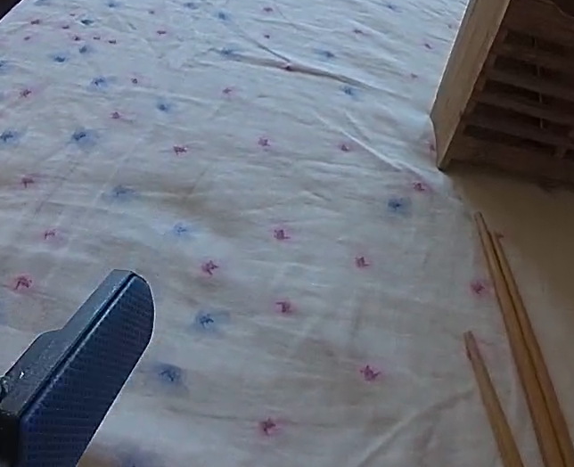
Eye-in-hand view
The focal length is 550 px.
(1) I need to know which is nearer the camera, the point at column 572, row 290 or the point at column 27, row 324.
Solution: the point at column 27, row 324
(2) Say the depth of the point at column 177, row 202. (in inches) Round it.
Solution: 10 inches
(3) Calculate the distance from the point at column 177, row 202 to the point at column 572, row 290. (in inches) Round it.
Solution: 8 inches
